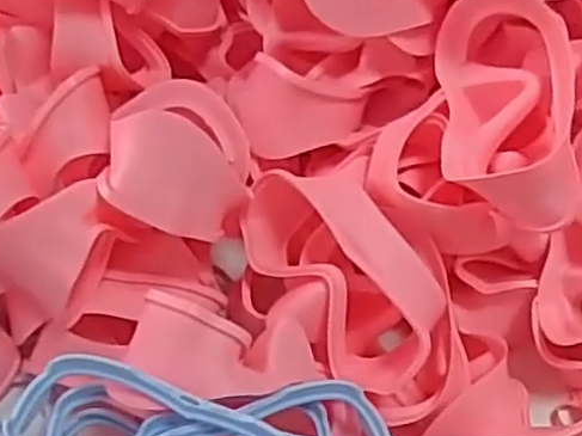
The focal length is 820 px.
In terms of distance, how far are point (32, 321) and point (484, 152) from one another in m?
0.294

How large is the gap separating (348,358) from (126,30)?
28.5cm

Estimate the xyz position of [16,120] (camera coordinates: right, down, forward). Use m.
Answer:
(-0.184, -0.064, 0.570)

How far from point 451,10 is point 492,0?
29 millimetres

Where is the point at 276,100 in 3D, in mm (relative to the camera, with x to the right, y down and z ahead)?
(-8, -72, 526)

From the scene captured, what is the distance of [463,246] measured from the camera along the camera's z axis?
1.641 feet

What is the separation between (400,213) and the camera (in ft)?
1.593

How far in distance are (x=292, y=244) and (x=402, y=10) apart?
0.157 metres

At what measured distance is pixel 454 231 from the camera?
0.498m

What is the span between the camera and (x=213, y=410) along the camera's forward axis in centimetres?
39.9

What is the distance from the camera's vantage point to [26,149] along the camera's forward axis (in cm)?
53.4

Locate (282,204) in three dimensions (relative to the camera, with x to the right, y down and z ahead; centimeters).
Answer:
(-0.5, -0.7, 51.4)

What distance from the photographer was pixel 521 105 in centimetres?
48.2

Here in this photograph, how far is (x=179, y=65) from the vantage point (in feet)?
2.111

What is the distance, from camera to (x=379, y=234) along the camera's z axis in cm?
46.8

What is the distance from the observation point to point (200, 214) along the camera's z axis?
1.550 feet
